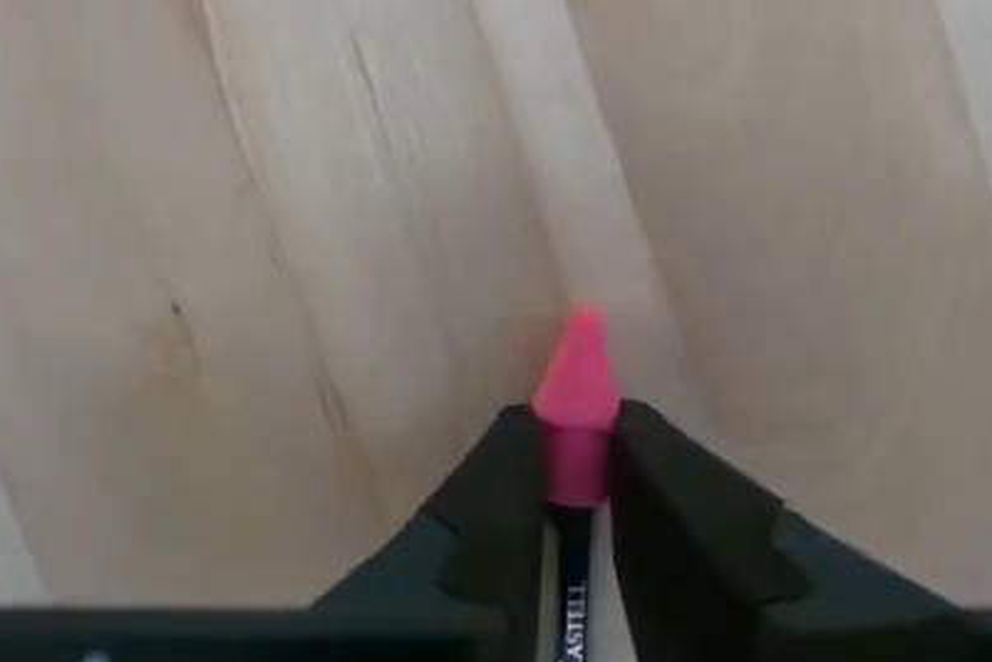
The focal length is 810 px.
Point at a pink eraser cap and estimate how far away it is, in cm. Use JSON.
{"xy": [579, 397], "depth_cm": 10.4}
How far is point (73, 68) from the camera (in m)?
0.10
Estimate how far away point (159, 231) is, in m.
0.11
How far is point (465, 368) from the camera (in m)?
0.11
